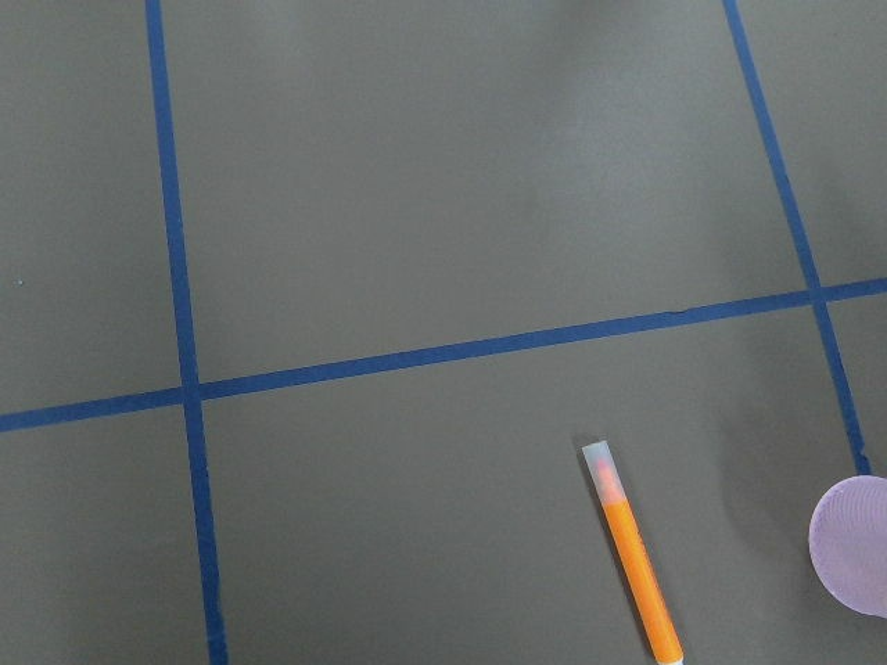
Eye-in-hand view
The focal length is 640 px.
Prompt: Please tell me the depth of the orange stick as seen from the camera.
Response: ~0.370m

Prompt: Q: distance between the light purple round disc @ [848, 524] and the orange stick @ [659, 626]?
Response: ~0.133m

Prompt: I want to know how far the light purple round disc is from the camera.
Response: ~0.386m

